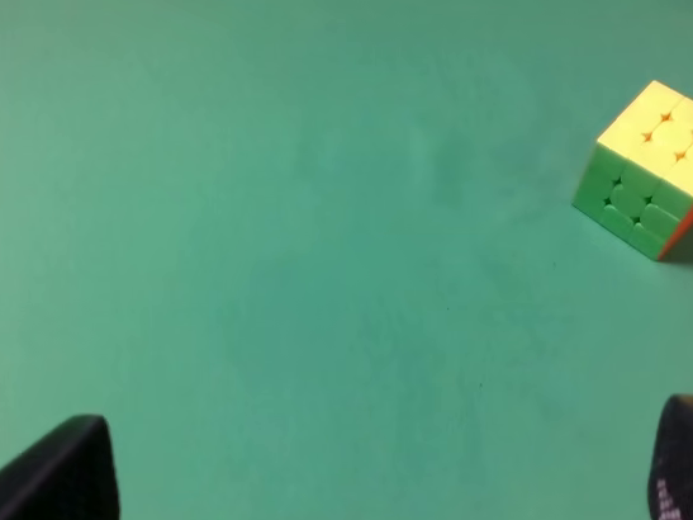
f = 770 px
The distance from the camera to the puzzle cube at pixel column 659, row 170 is 364 mm.
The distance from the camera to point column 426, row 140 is 462 mm.
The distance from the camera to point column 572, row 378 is 382 mm.
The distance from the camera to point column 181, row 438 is 381 mm.
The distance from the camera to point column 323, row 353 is 398 mm.
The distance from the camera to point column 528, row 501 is 355 mm.
